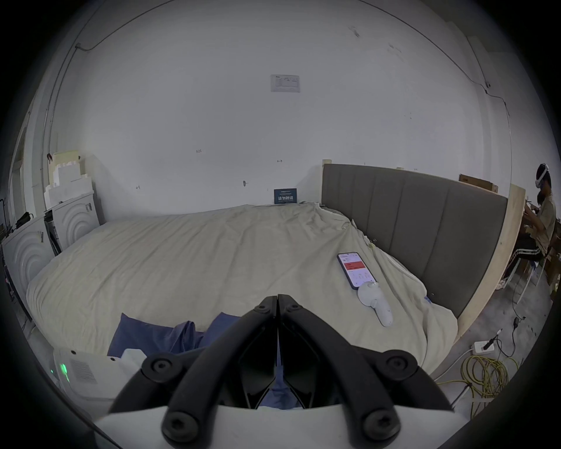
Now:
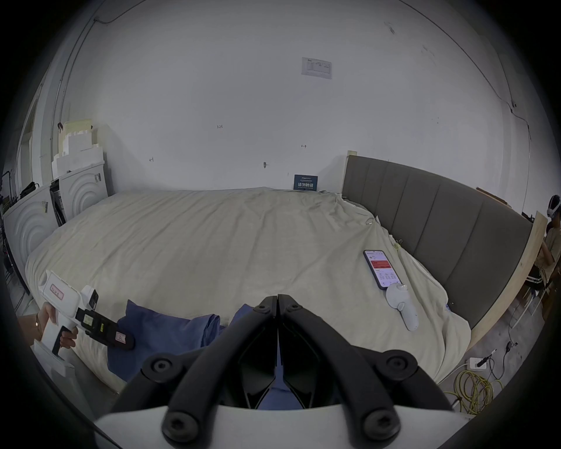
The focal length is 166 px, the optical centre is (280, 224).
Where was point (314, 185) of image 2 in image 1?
[294, 197]
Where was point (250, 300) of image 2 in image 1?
[228, 310]
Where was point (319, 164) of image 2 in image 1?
[296, 176]
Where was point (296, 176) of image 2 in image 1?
[276, 191]
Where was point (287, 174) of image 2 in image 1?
[266, 189]
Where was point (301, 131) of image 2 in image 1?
[275, 147]
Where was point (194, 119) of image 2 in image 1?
[174, 146]
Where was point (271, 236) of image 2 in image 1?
[249, 250]
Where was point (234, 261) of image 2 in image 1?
[215, 276]
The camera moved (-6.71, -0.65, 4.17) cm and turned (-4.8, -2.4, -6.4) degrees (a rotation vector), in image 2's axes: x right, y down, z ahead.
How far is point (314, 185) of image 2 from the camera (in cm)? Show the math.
Match in image 1: (294, 197)
Lens distortion: small
Corrected for the turn = (294, 197) rotated by (4.8, 2.4, 6.4) degrees = (305, 185)
Shift in x = 305 - 314 = -9 px, too small to triangulate
Estimated depth ≈ 123.4 cm
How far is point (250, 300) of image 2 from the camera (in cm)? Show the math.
Match in image 1: (228, 310)
Lens distortion: too large to triangulate
Estimated depth ≈ 33.7 cm
